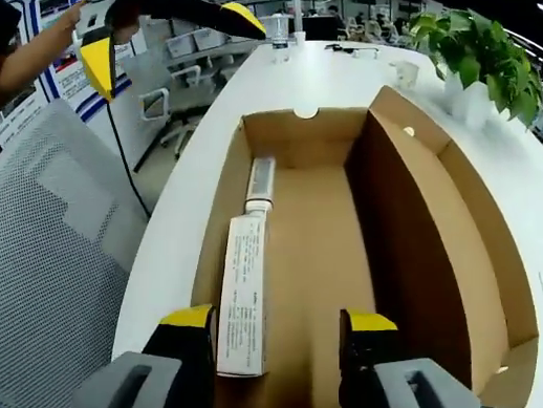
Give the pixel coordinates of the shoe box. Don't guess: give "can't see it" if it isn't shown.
x=350, y=252
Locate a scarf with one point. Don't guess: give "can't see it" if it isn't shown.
can't see it
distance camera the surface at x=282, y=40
0.679 meters
